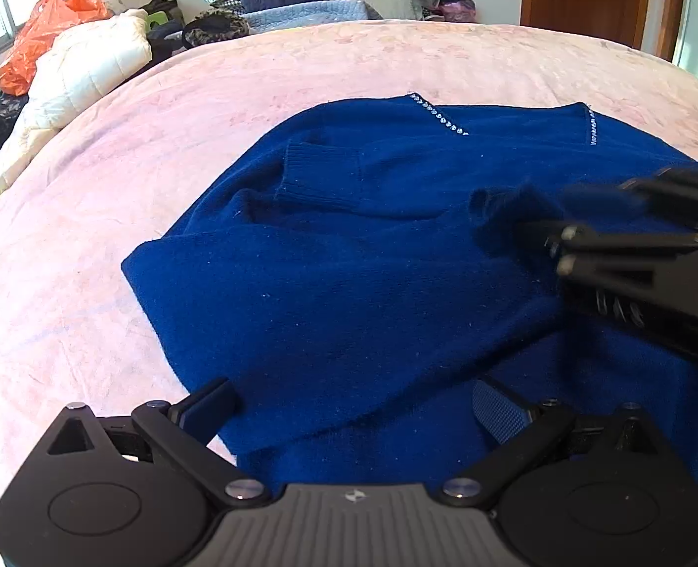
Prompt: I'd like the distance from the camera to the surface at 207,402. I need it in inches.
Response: 4.3 inches

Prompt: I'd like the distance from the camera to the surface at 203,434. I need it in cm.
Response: 10.3 centimeters

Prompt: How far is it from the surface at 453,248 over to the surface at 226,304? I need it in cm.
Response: 12.0 centimeters

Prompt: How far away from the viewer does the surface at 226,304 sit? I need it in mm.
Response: 168 millimeters

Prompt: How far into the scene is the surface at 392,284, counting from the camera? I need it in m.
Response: 0.162 meters

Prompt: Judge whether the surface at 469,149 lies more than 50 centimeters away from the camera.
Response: no

